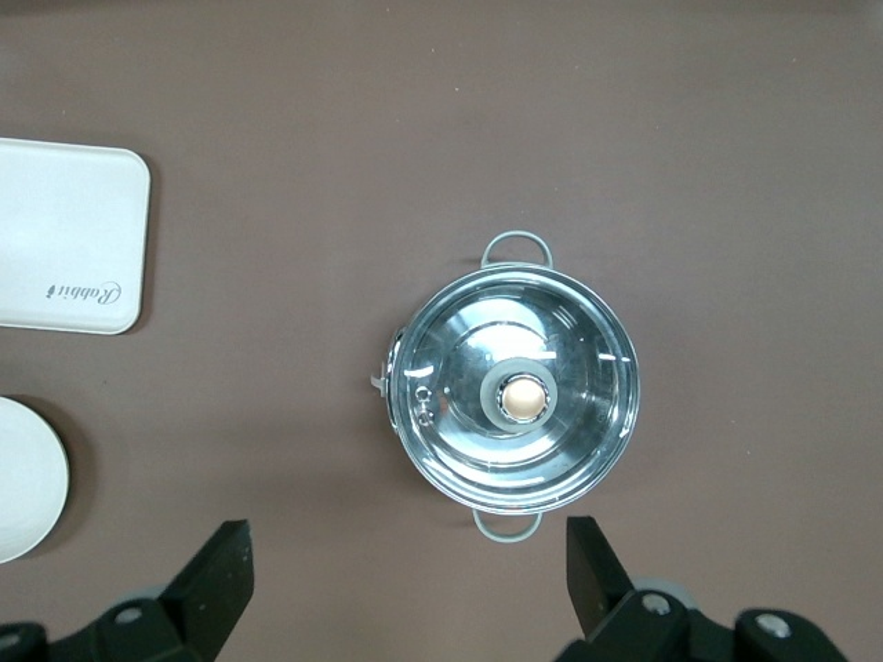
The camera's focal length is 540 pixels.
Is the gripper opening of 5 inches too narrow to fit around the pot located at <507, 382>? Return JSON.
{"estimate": true}
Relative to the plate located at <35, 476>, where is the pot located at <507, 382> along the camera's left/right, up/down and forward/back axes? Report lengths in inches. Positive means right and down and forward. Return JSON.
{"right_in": 21.2, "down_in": -5.0, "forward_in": -6.3}
